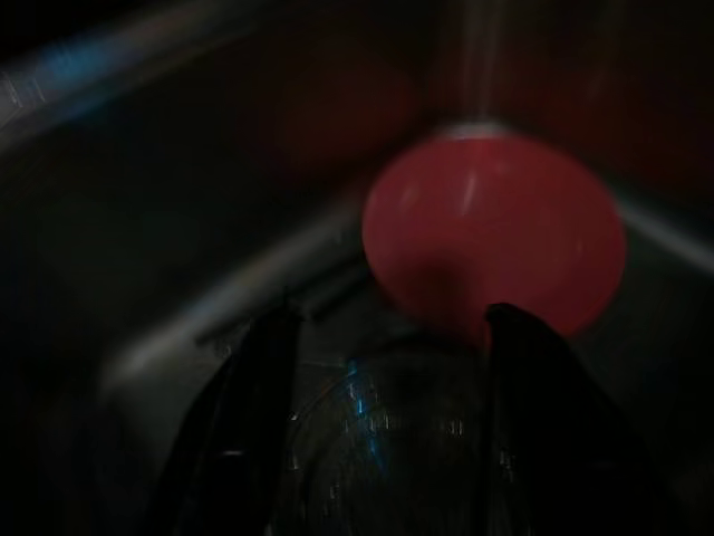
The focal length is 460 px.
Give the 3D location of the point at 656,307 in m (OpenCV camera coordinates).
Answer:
(0.207, 0.031, 0.318)

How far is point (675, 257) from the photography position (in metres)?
0.340

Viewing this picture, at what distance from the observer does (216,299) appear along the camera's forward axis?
35.5 centimetres

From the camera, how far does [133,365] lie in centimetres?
32.5

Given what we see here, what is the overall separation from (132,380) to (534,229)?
1.066ft

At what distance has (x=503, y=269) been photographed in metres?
0.350

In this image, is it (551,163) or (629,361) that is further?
(551,163)

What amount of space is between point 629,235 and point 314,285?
0.824 ft

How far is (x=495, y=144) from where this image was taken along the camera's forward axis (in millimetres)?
394

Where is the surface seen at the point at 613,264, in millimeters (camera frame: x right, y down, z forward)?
(179, 0, 323)

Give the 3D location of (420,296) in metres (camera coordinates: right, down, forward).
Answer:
(0.042, 0.024, 0.330)

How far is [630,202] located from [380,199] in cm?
19.9

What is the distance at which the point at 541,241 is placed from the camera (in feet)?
1.171

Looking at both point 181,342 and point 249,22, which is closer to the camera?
point 249,22

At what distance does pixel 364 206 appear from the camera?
389 millimetres

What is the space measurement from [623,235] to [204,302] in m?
0.320

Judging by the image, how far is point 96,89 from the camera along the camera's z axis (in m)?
0.232

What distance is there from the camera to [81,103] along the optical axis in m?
0.230

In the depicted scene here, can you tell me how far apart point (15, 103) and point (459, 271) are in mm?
287

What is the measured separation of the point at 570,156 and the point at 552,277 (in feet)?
0.373
